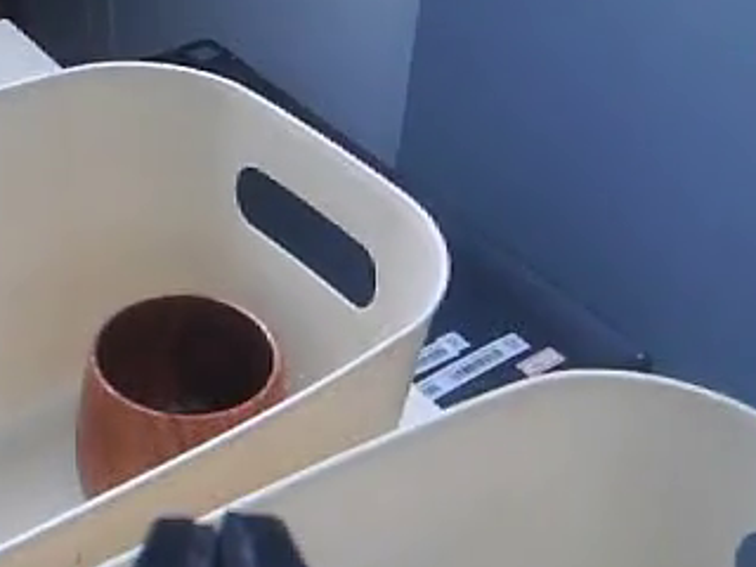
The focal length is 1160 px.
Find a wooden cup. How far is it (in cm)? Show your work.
Position in the image: (180, 393)
Edge pixels: (76, 421), (261, 325)
Apparent size = sqrt((261 - 76)^2 + (421 - 325)^2) = 208 px
True size ≈ 7.2 cm
Distance from the camera = focal length * true size / apparent size = 1160 * 7.2 / 208 = 40.2 cm
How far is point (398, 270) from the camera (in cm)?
36.2
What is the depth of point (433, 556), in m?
0.32
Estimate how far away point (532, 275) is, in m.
0.87
